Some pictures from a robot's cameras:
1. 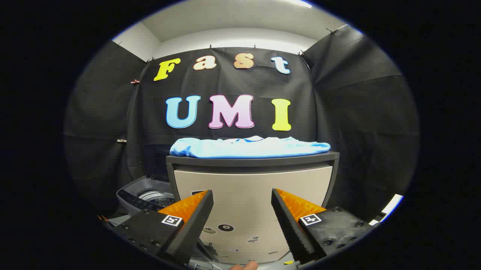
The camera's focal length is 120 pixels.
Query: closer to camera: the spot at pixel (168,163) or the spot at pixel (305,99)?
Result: The spot at pixel (168,163)
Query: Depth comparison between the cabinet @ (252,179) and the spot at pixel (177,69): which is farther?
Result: The spot at pixel (177,69)
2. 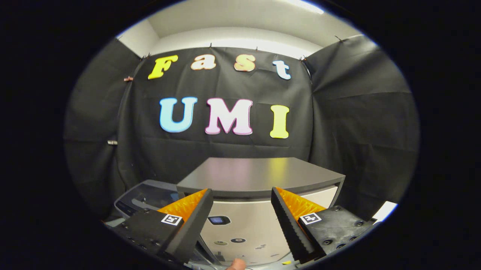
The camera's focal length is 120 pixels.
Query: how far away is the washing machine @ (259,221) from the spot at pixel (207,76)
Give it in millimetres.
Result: ~1127 mm
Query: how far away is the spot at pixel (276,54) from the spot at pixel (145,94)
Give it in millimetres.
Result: ~1398 mm
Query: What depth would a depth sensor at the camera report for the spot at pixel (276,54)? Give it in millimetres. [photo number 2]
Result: ~981 mm
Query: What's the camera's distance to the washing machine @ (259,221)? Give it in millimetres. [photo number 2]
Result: ~221 mm
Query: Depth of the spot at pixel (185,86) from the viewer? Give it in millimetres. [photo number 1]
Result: ~935 mm
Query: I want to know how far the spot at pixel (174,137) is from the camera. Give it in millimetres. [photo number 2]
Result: ~854 mm
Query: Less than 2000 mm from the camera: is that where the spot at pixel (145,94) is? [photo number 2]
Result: Yes
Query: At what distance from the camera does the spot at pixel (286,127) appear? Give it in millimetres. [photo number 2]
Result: ~983 mm
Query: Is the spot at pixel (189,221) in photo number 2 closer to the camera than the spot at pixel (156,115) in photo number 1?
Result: Yes
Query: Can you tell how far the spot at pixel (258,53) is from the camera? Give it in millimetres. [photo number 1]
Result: ~972 mm
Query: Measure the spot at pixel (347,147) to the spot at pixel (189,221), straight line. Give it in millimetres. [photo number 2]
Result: ~1004 mm
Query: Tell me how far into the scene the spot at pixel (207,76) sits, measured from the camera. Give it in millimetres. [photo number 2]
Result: ~895 mm
